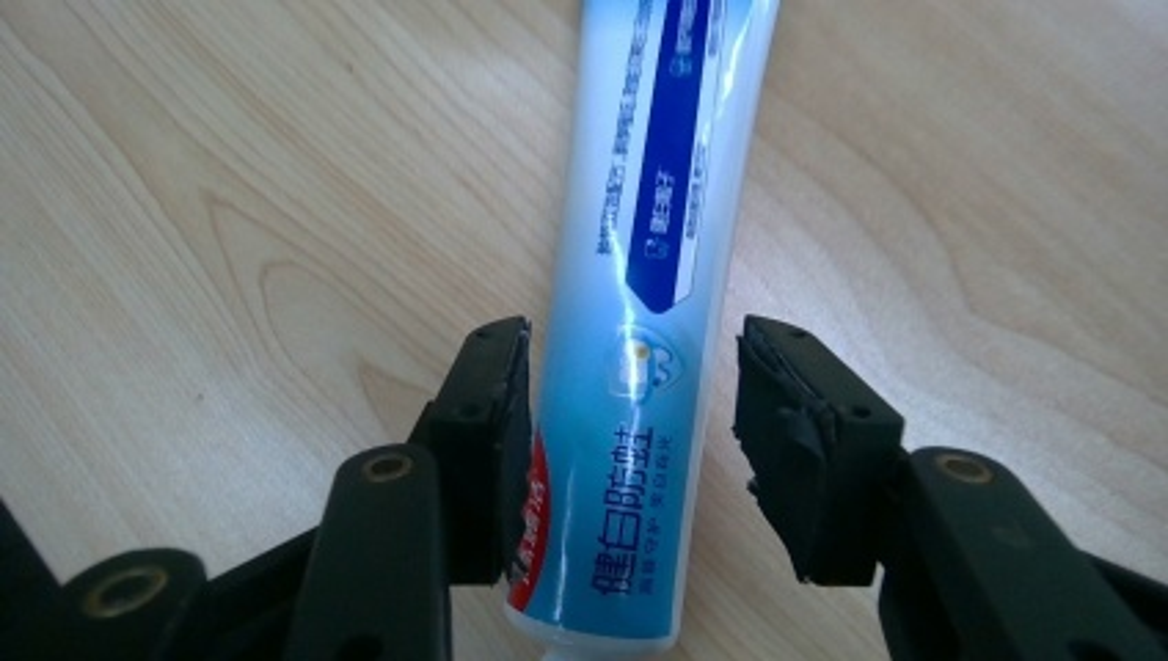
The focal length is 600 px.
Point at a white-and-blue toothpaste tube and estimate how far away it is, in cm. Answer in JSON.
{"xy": [670, 50], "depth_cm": 13.8}
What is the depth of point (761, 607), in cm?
14.6
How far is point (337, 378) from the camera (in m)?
0.165
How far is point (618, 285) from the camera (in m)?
0.129
